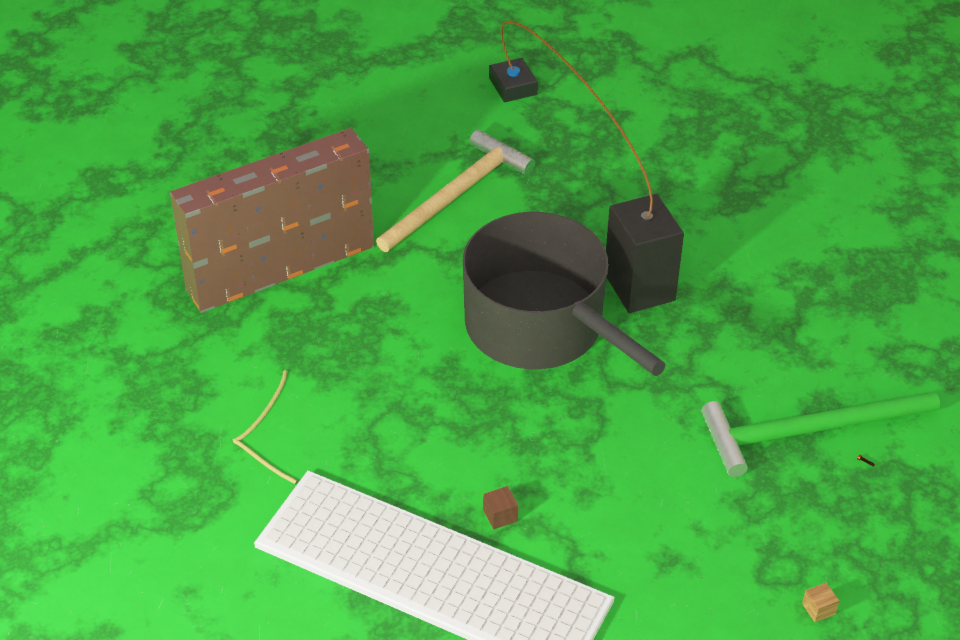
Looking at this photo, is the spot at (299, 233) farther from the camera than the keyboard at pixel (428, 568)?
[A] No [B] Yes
[B] Yes
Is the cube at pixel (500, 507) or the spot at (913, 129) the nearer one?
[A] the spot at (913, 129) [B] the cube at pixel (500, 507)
[B] the cube at pixel (500, 507)
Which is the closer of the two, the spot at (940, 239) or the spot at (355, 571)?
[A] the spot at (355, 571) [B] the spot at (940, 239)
[A] the spot at (355, 571)
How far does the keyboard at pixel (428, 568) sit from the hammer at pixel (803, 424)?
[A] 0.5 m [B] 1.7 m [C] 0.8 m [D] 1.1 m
[A] 0.5 m
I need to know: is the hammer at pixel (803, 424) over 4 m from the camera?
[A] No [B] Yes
[A] No
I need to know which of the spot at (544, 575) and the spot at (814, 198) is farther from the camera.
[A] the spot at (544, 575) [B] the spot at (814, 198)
[B] the spot at (814, 198)
